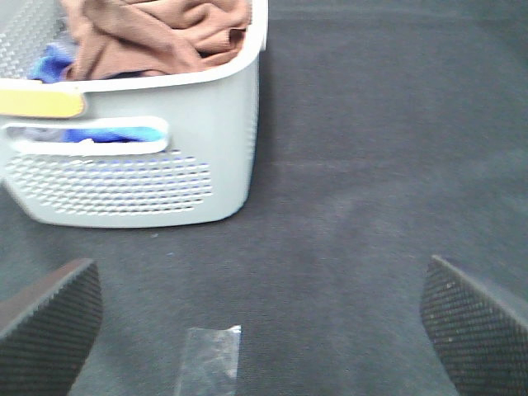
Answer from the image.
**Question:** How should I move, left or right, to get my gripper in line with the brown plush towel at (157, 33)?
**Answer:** left

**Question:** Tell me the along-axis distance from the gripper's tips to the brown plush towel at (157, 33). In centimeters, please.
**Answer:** 37.5 cm

